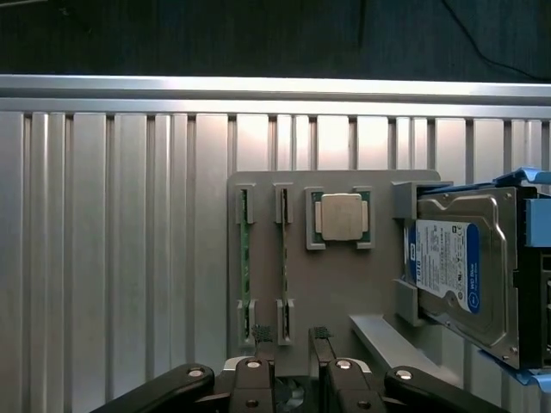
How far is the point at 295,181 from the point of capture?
329mm

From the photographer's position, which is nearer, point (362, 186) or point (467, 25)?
point (362, 186)

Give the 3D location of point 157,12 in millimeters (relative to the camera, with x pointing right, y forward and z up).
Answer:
(-413, 1178, 696)

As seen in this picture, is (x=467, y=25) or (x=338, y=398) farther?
(x=467, y=25)

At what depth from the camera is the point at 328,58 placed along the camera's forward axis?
1.206 meters

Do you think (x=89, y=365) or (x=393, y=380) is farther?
(x=89, y=365)

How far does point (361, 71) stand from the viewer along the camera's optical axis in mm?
1212

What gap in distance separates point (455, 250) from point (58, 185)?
13.93 inches

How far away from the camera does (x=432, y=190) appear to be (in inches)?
11.52

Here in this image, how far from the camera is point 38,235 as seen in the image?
12.83 inches

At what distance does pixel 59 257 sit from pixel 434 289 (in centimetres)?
34.2

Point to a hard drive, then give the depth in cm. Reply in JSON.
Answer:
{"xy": [456, 268], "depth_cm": 23.8}

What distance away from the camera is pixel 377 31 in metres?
1.219

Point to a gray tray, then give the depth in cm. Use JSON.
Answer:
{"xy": [336, 293], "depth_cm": 32.8}

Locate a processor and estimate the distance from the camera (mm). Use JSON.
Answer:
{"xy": [342, 216], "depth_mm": 315}

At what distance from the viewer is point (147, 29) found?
117.4cm

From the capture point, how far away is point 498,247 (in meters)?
0.196

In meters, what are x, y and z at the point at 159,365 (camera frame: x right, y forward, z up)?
(-0.112, 0.327, -0.151)

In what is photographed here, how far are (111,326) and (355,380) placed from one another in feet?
0.984

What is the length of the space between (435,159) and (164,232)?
0.280 meters
